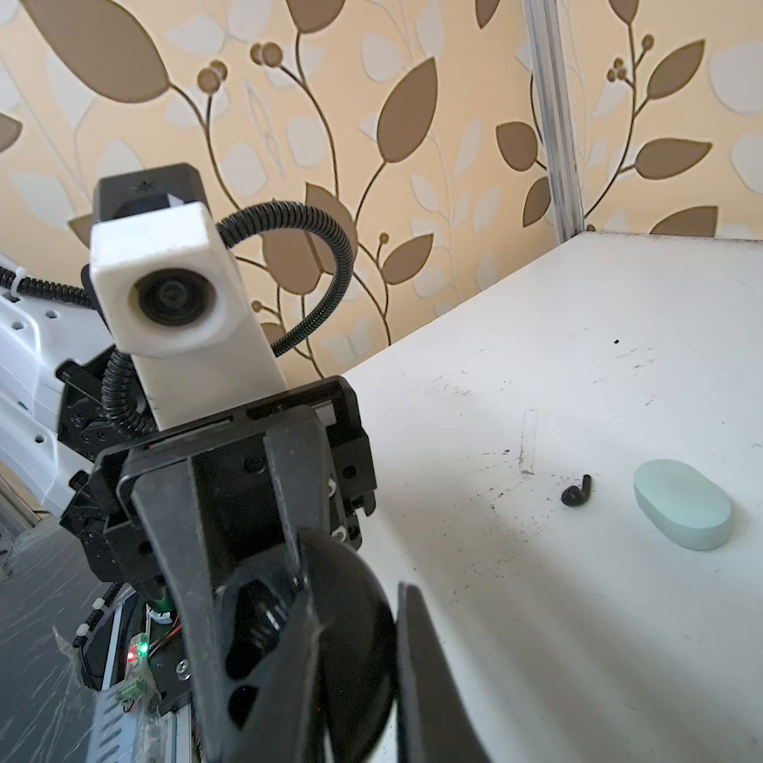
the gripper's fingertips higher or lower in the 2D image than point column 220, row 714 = higher
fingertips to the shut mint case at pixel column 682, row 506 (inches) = 11.0
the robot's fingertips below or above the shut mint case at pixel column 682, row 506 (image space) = below
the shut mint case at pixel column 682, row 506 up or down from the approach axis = down
